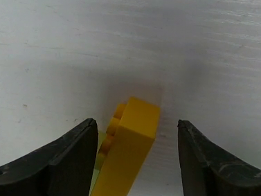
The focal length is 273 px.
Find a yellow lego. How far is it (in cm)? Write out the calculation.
Location: (127, 156)
Edges: (100, 147), (143, 164)
Apparent size = sqrt((143 - 100)**2 + (164 - 147)**2) = 46 px
Physical size ~ 2.4 cm
Depth = focal length * physical size / apparent size = 273 * 2.4 / 46 = 14.2 cm
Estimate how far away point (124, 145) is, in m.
0.136
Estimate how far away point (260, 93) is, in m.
0.148
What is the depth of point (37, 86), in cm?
16.6
